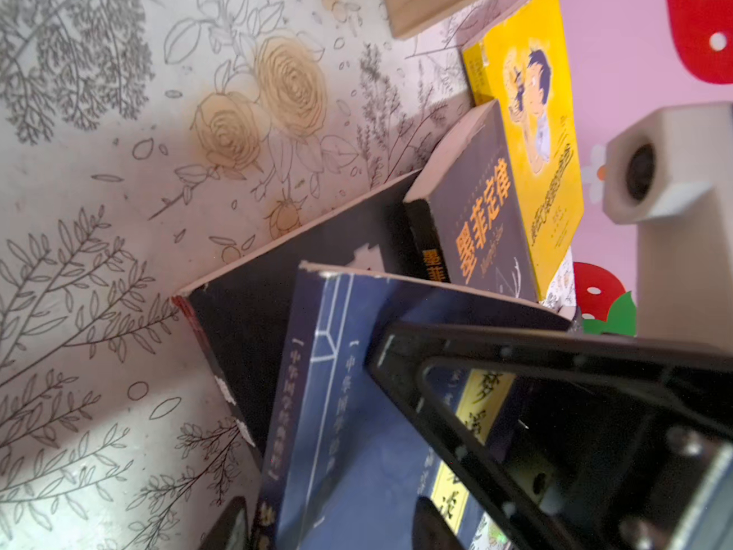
### What's the camera's distance to the point at <114, 14>?
[A] 113 millimetres
[B] 63 millimetres
[A] 113 millimetres

### The point at <233, 77> is how far from the camera?
[A] 142 millimetres
[B] 73 millimetres
[A] 142 millimetres

### Which object, the point at <28, 80> or the point at <659, 331>, has more distance to the camera?
[A] the point at <659, 331>
[B] the point at <28, 80>
[A] the point at <659, 331>

### Quick one: depth of the point at <205, 58>?
[A] 321 millimetres
[B] 86 millimetres
[C] 134 millimetres
[D] 207 millimetres
[C] 134 millimetres

### Q: distance between the point at <355, 427> and the point at <205, 58>?
[A] 69 millimetres
[B] 127 millimetres
[B] 127 millimetres

### Is it the case that the point at <355, 427> is closer to the camera than the point at <191, 82>?
[A] Yes
[B] No
[A] Yes

### Give me the direct distance from the point at <114, 14> to the point at <191, 82>.
[A] 26 millimetres
[B] 88 millimetres
[C] 48 millimetres
[A] 26 millimetres

### how far away is the point at <659, 331> from the point at <28, 80>
[A] 199 millimetres
[B] 129 millimetres
[C] 83 millimetres
[A] 199 millimetres

